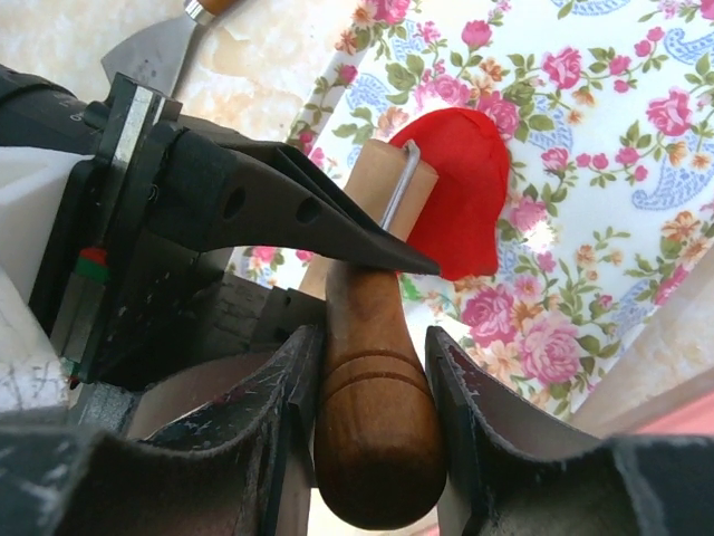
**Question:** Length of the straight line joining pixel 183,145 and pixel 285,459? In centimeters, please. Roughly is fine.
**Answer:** 6 cm

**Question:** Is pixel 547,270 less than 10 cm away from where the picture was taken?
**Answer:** no

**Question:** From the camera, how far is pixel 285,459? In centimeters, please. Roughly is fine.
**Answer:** 8 cm

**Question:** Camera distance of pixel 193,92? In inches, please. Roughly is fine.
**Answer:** 14 in

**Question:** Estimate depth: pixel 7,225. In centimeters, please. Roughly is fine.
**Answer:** 9 cm

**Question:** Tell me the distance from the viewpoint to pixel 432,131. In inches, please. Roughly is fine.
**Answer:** 10 in

